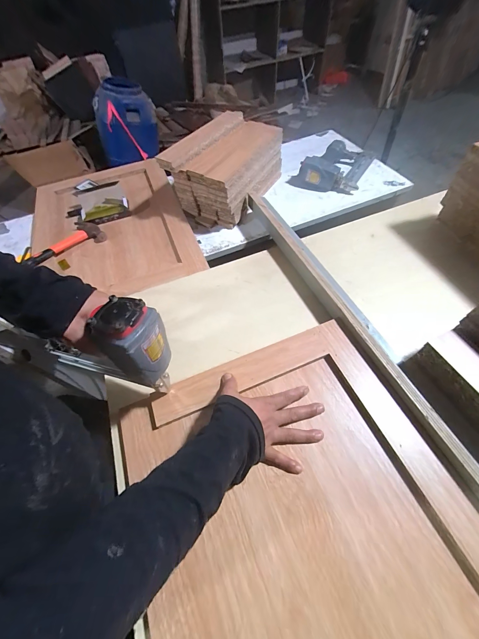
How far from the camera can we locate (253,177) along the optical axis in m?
0.673

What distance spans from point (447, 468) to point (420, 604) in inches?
5.58

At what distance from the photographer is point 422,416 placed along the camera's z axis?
35.0cm

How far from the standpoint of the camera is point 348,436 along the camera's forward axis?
364 mm

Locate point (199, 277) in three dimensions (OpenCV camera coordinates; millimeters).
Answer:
(-88, -91, 563)

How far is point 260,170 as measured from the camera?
0.687 metres

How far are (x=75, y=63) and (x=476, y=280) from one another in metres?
2.497

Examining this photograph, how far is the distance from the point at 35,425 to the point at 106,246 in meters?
0.556

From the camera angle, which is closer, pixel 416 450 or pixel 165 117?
pixel 416 450

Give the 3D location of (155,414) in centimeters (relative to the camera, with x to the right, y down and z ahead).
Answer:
(-12.6, 14.3, 38.7)

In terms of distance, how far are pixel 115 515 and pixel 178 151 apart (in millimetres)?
700

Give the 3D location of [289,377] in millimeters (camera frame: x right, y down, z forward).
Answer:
(82, 94, 417)

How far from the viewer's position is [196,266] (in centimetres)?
58.4

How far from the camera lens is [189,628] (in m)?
0.271

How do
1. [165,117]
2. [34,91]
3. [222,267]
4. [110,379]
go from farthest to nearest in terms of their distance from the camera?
[165,117], [34,91], [222,267], [110,379]

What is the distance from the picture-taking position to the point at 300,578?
28.6 centimetres

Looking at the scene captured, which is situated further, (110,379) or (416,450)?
(110,379)

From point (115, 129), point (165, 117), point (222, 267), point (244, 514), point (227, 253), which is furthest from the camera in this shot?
point (165, 117)

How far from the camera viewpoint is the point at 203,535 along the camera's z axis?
0.311 meters

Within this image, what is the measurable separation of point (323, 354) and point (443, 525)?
0.241 metres

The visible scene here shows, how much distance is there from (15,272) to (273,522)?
410mm

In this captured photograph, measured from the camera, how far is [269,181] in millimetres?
765

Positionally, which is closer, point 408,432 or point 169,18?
point 408,432
